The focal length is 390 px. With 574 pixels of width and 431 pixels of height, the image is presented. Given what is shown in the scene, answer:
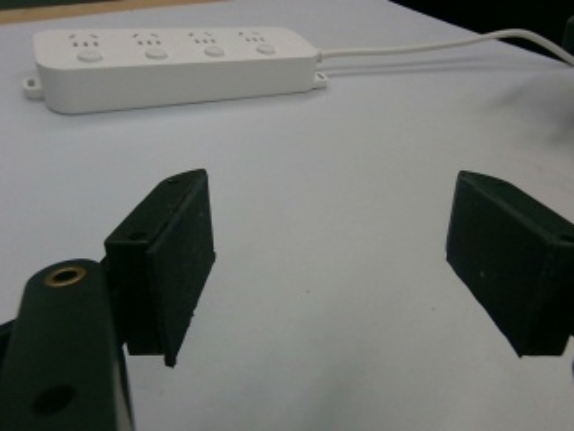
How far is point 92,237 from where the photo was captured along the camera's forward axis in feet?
0.612

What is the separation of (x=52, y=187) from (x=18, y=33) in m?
0.230

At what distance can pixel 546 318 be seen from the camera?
0.248 ft

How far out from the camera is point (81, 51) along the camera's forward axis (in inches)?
10.14

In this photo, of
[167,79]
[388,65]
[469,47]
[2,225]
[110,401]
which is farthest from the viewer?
[469,47]

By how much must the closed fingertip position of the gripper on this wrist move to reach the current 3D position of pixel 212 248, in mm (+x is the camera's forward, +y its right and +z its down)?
(1, -36, 7)

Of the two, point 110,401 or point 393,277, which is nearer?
point 110,401

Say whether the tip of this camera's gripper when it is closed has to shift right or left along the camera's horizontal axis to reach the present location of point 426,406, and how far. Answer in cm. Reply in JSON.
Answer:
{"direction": "right", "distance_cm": 3.8}

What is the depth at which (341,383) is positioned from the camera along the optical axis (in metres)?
0.147

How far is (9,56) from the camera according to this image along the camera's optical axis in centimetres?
31.5

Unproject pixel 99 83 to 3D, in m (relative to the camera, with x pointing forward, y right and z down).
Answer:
(0.256, -0.121, -0.085)

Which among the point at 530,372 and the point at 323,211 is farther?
the point at 323,211

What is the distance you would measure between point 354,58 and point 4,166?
32.9cm

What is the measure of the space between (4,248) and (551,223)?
0.672 feet

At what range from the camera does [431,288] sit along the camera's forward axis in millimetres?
188

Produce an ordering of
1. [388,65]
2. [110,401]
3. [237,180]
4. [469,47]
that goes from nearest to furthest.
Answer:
[110,401], [237,180], [388,65], [469,47]

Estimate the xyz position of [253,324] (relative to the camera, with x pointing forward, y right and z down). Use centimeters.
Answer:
(16.2, -1.4, 4.5)

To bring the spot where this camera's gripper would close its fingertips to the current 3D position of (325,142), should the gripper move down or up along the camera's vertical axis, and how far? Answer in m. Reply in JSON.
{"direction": "up", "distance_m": 0.054}

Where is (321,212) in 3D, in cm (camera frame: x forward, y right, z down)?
(22.1, 2.0, -0.2)

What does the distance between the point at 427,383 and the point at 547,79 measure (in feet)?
1.481

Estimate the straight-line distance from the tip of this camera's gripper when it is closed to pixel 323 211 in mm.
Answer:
111

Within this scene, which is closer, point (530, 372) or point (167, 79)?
point (530, 372)

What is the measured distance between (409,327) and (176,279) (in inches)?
4.74

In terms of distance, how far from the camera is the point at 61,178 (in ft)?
0.708

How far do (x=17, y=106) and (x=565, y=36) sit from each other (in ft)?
1.396

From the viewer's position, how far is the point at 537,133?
33.6 centimetres

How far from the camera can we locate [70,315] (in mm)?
64
